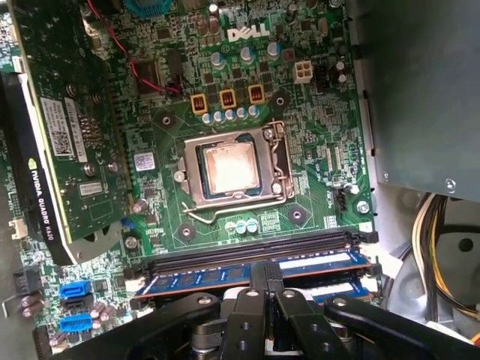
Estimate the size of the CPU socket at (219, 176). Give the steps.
Real size: about 7.3 cm
Opposite edges: (181, 185), (289, 162)
Apparent size = sqrt((289 - 181)^2 + (185 - 162)^2) = 110 px
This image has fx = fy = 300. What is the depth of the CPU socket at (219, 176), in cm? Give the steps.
Depth = focal length * real size / apparent size = 300 * 7.3 / 110 = 19.9 cm
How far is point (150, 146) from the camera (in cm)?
19.7
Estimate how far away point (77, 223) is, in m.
0.136
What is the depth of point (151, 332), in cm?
8.8
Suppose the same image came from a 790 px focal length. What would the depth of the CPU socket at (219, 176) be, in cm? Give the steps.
Depth = focal length * real size / apparent size = 790 * 7.3 / 110 = 52.4 cm
